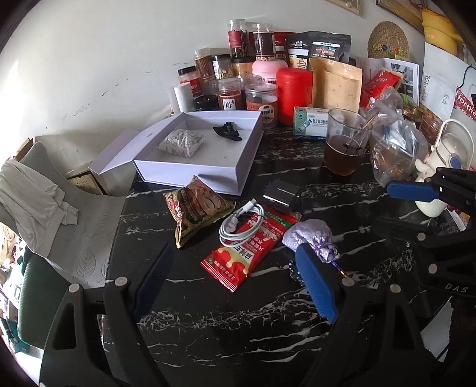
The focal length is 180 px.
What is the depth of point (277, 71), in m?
0.397
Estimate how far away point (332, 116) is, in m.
0.288
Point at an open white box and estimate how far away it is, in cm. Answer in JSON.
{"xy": [208, 171], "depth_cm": 29.7}
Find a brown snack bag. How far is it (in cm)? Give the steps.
Position in the image: (196, 211)
Edges: (180, 189), (207, 226)
Apparent size = √((207 − 180)² + (226 − 189)²) = 46 px
Actual size ≈ 6.9 cm
Distance = focal length × actual size / apparent size = 180 × 6.9 / 46 = 27.0 cm
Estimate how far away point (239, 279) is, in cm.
21.4
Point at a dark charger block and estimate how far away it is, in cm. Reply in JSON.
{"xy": [283, 196], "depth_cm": 25.8}
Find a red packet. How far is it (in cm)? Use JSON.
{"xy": [247, 253], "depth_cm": 23.4}
